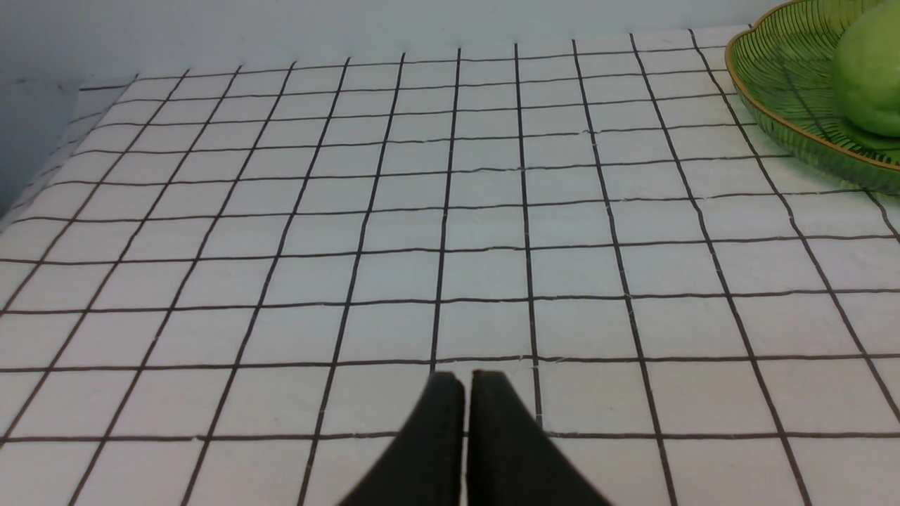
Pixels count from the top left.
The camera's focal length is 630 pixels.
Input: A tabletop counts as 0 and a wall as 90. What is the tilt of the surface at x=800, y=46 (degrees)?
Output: Roughly 46 degrees.
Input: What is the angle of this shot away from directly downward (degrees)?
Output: Roughly 48 degrees.
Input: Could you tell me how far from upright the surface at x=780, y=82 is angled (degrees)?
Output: Roughly 68 degrees.
